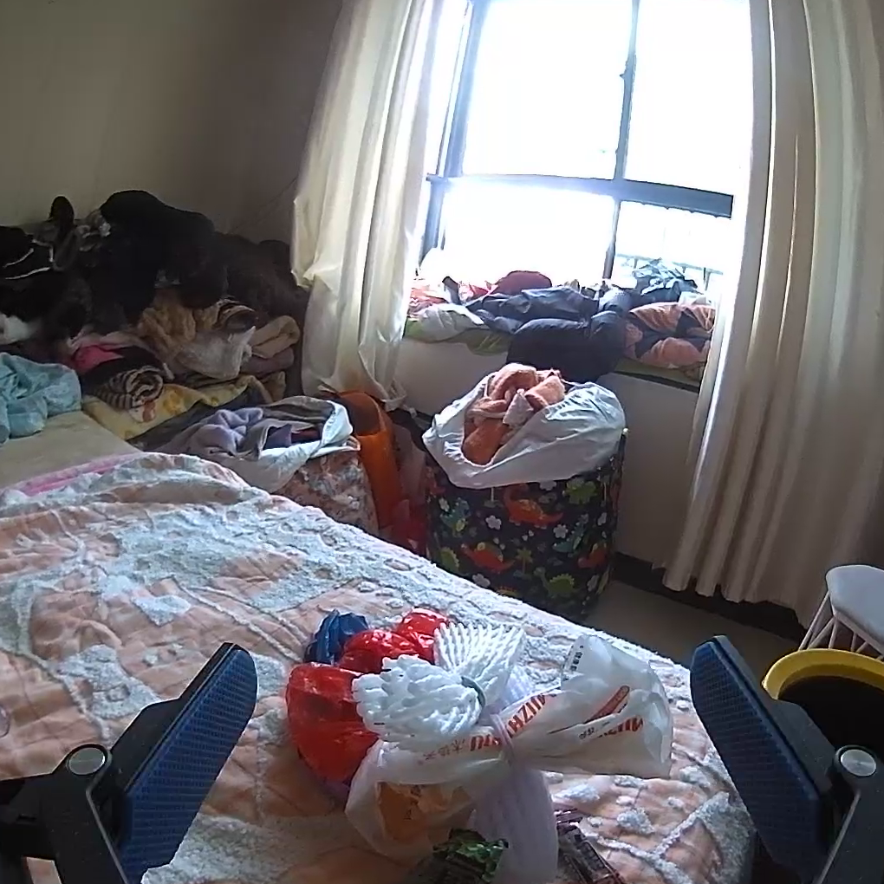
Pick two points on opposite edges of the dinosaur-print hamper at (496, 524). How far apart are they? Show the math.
Real size ≈ 49.2 cm
Edge pixels: (428, 523), (615, 527)
Size in the image = sqrt((615 - 428)^2 + (527 - 523)^2) = 187 px
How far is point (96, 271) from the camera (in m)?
1.212
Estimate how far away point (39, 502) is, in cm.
52.8
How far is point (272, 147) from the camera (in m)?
1.977
